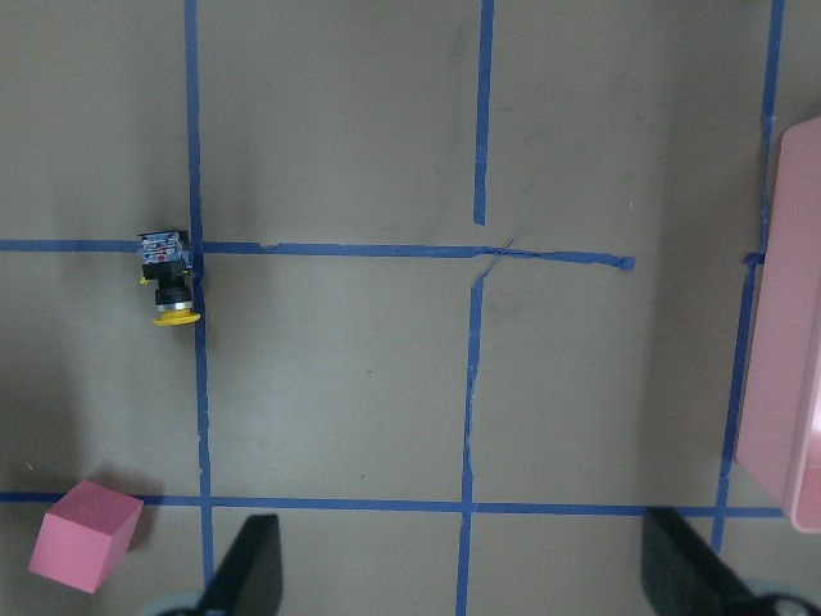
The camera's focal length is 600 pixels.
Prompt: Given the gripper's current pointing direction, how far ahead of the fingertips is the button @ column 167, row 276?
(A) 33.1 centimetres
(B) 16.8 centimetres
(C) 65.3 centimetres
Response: A

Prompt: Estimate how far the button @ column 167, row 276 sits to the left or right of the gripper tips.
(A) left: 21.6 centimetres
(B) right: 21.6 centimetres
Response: A

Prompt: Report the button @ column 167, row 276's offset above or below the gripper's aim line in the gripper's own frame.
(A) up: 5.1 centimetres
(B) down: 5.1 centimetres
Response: A

